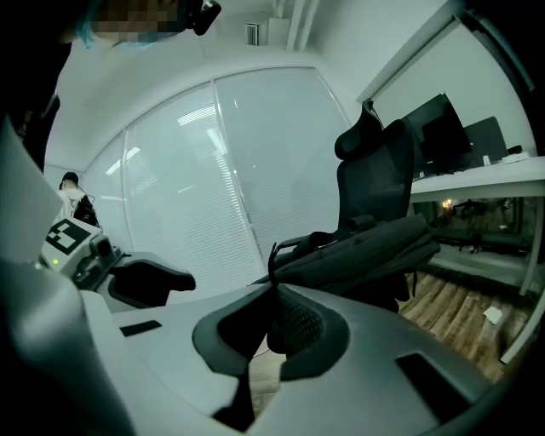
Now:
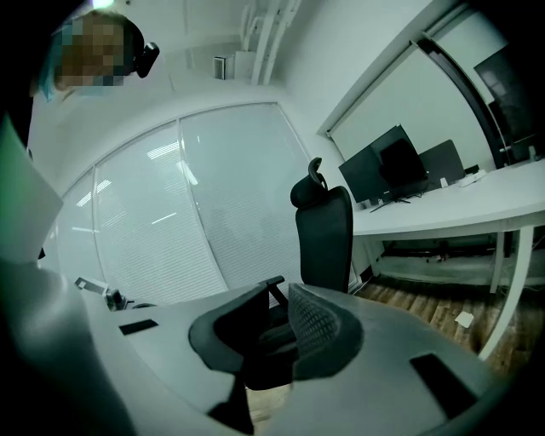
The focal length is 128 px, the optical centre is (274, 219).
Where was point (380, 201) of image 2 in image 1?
[421, 173]
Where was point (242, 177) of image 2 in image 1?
[279, 135]
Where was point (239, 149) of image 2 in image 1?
[277, 108]
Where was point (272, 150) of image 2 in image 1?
[311, 111]
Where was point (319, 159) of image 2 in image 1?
[371, 102]
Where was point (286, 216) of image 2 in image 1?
[323, 178]
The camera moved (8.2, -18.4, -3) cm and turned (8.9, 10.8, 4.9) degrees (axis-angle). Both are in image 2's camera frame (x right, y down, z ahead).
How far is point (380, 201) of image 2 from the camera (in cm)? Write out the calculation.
Same point in image 1: (421, 173)
Lens distortion: too large to triangulate
Depth ~ 100.9 cm
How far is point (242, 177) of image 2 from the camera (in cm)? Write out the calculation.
Same point in image 1: (279, 135)
Lens distortion: too large to triangulate
Depth ~ 113.0 cm
